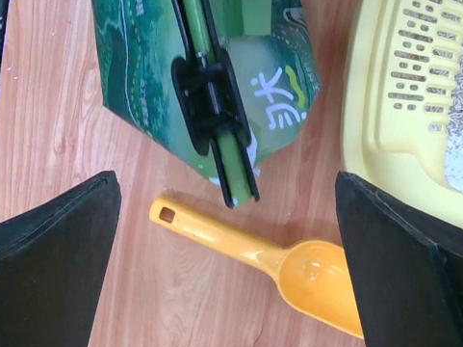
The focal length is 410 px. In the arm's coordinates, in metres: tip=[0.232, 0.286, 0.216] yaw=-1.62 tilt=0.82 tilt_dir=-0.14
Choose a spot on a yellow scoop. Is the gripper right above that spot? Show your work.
Yellow scoop: pixel (307, 268)
Where the gripper would land: (200, 140)
Offset right in the image ≈ 0.084 m
Offset up in the image ≈ -0.101 m
Image right, in the arm's axes = (cos(yaw), sin(yaw)) = (cos(-1.62), sin(-1.62)) = (-0.049, -0.999)
Image up, in the arm's axes = (-sin(yaw), cos(yaw)) = (0.999, -0.049)
Move = offset right × image right + offset up × image up = 0.084 × (-0.049, -0.999) + (-0.101) × (0.999, -0.049) = (-0.105, -0.079) m
Goal = tip + move = (0.232, 0.286) + (-0.105, -0.079) = (0.127, 0.207) m
Distance to move = √((-0.105)² + (-0.079)²) = 0.131 m
Lined up (within 0.02 m)? 0.131 ≥ 0.02, so no
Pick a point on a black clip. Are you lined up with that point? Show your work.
Black clip: pixel (205, 82)
Where the gripper would land: (200, 140)
Offset right in the image ≈ -0.001 m
Offset up in the image ≈ 0.036 m
Image right, in the arm's axes = (cos(yaw), sin(yaw)) = (cos(-1.62), sin(-1.62)) = (-0.049, -0.999)
Image up, in the arm's axes = (-sin(yaw), cos(yaw)) = (0.999, -0.049)
Move = offset right × image right + offset up × image up = -0.001 × (-0.049, -0.999) + 0.036 × (0.999, -0.049) = (0.036, -0.001) m
Goal = tip + move = (0.232, 0.286) + (0.036, -0.001) = (0.268, 0.285) m
Distance to move = √(0.036² + (-0.001)²) = 0.036 m
Lined up (within 0.02 m)? 0.036 ≥ 0.02, so no
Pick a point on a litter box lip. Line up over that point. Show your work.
Litter box lip: pixel (395, 170)
Where the gripper would land: (200, 140)
Offset right in the image ≈ 0.120 m
Offset up in the image ≈ -0.012 m
Image right, in the arm's axes = (cos(yaw), sin(yaw)) = (cos(-1.62), sin(-1.62)) = (-0.049, -0.999)
Image up, in the arm's axes = (-sin(yaw), cos(yaw)) = (0.999, -0.049)
Move = offset right × image right + offset up × image up = 0.120 × (-0.049, -0.999) + (-0.012) × (0.999, -0.049) = (-0.018, -0.119) m
Goal = tip + move = (0.232, 0.286) + (-0.018, -0.119) = (0.214, 0.167) m
Distance to move = √((-0.018)² + (-0.119)²) = 0.120 m
Already lined up (within 0.02 m)? 0.120 ≥ 0.02, so no
